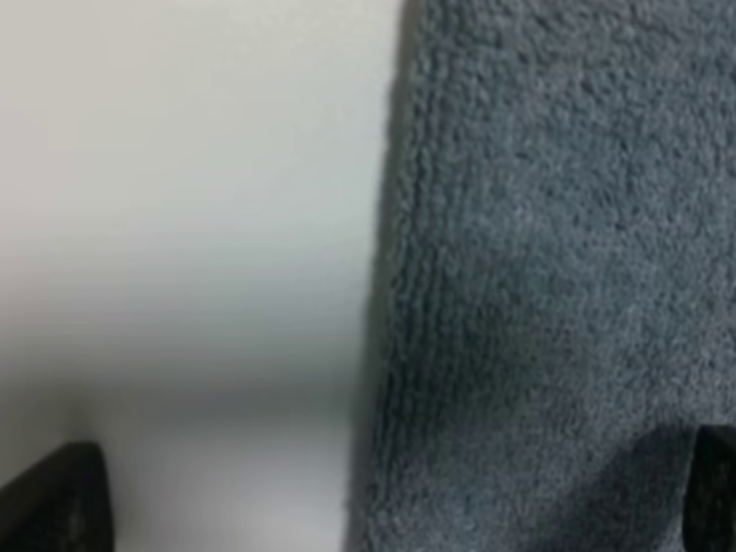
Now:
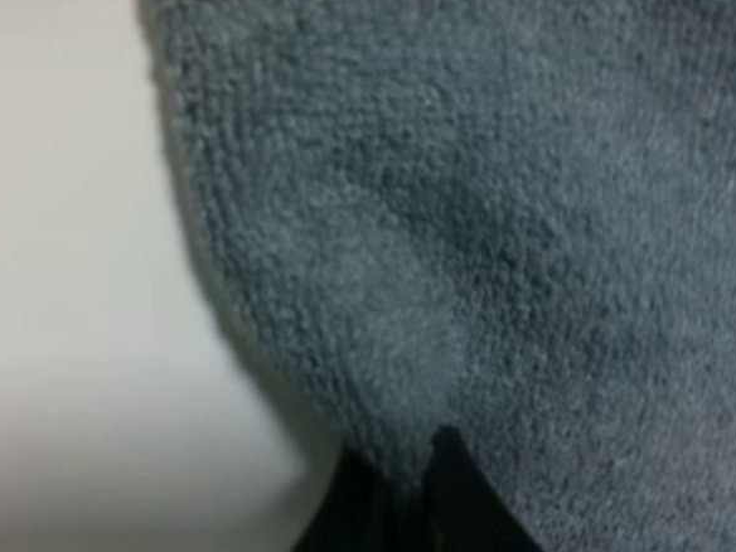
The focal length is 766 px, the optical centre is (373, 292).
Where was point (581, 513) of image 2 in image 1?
out of view
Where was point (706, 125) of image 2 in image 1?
out of view
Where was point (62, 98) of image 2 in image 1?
out of view
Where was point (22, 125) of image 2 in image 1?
out of view
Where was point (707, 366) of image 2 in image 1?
out of view
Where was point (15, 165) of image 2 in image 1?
out of view
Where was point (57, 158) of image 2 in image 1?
out of view
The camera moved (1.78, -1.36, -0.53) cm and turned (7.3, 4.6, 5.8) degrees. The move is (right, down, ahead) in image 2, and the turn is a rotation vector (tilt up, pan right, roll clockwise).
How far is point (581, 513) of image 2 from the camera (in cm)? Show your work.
Match in image 1: out of view, so can't triangulate
Depth ≈ 12.5 cm
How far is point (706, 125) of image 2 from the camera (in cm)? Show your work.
Match in image 1: out of view, so can't triangulate
Depth ≈ 12.1 cm
